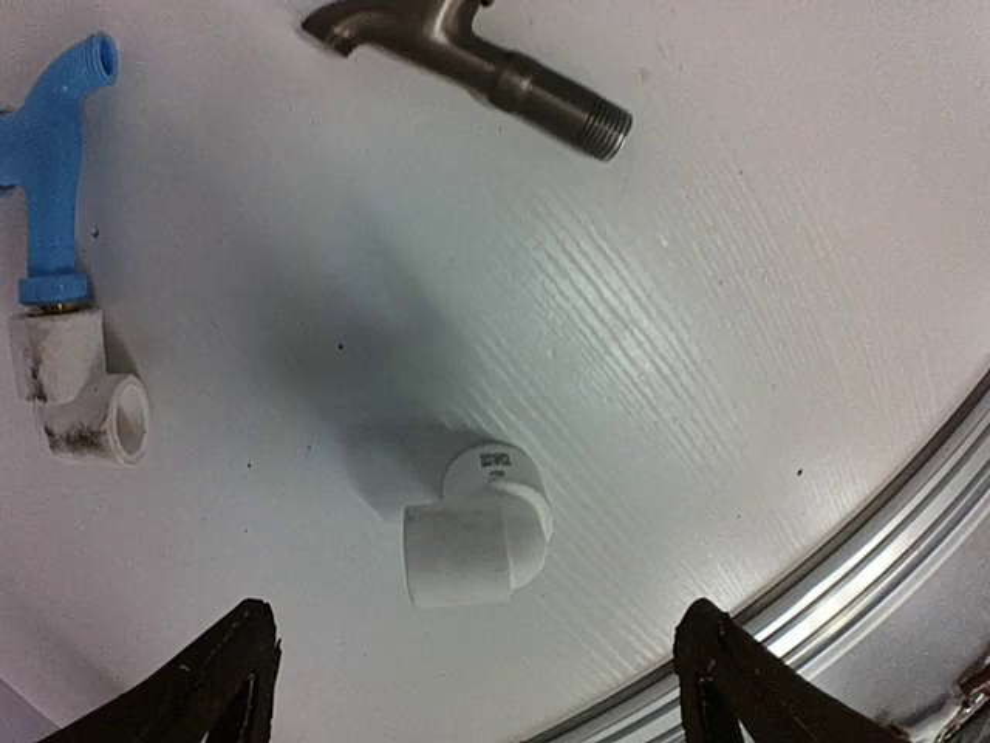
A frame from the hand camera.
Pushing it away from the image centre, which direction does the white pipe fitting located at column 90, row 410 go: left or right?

left

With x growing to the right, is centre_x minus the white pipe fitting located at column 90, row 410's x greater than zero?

yes

